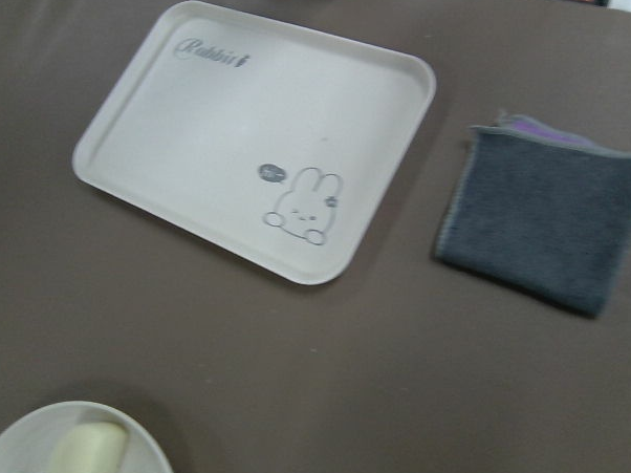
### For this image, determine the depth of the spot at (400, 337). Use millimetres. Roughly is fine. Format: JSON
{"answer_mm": 365}

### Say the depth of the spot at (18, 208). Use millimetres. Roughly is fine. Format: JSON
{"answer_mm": 494}

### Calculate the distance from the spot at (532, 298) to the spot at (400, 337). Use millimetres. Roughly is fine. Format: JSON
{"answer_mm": 99}

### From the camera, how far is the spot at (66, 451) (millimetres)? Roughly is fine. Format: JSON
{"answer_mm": 385}

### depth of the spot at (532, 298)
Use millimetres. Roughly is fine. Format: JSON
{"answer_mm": 352}

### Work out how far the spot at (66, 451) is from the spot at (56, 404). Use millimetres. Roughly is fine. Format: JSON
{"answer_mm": 40}

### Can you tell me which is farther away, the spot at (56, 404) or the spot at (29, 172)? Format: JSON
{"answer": "spot at (29, 172)"}

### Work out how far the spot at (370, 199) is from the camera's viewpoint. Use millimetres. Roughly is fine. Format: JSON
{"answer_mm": 401}

